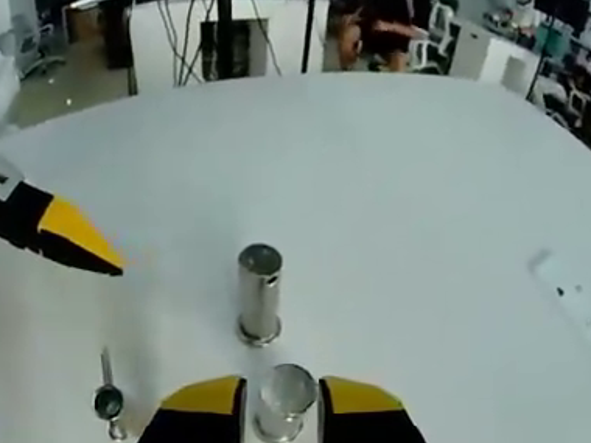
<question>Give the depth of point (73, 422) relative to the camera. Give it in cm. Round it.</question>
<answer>12</answer>
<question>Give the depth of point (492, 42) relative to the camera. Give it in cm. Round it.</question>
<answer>230</answer>
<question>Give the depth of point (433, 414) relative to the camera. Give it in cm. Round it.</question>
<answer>15</answer>
